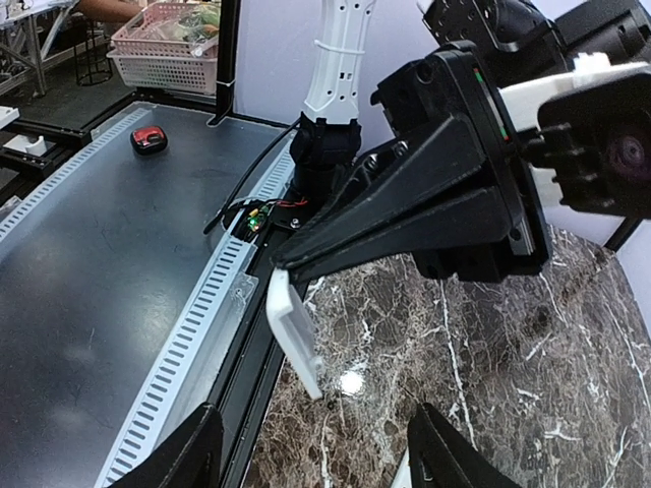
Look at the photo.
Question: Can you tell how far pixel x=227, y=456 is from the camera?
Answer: 27.9 cm.

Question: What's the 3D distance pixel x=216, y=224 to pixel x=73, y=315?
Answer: 22.8 cm.

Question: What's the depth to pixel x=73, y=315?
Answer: 33.9 cm.

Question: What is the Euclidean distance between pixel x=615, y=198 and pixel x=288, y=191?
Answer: 50.1 cm.

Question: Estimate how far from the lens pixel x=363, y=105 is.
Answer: 65.9 cm.

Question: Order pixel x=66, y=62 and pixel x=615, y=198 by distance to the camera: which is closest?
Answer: Pixel x=615, y=198.

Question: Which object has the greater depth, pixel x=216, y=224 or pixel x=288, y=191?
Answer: Pixel x=288, y=191.

